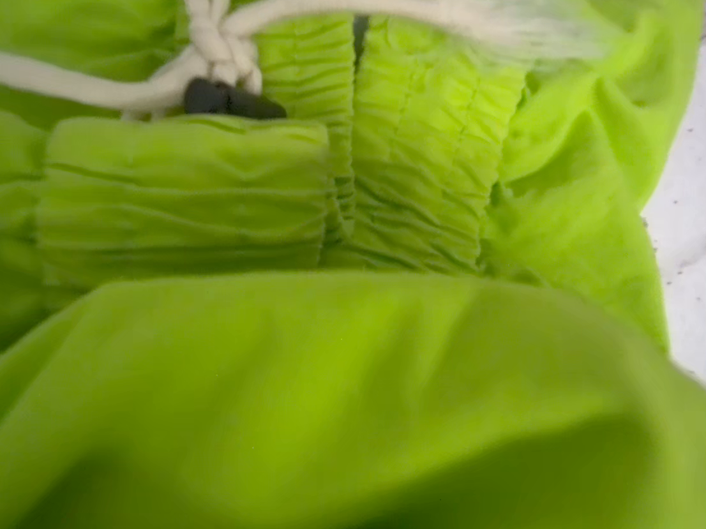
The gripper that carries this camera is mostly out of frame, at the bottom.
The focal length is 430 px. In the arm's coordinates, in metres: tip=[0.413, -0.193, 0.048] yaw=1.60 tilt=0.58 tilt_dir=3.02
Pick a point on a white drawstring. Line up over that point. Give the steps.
White drawstring: at (510, 22)
Where the gripper would land: (315, 459)
Offset right in the image ≈ 0.043 m
Offset up in the image ≈ 0.107 m
Image right, in the arm's axes = (cos(yaw), sin(yaw)) = (cos(1.60), sin(1.60)) = (-0.029, 1.000)
Image up, in the arm's axes = (-sin(yaw), cos(yaw)) = (-1.000, -0.029)
Move = offset right * image right + offset up * image up = 0.043 * (-0.029, 1.000) + 0.107 * (-1.000, -0.029) = (-0.108, 0.040) m
New position = tip + move = (0.413, -0.193) + (-0.108, 0.040) = (0.305, -0.153) m
Distance to move = sqrt((-0.108)^2 + 0.040^2) = 0.115 m
Lined up already (within 0.02 m)? 0.115 >= 0.02, so no
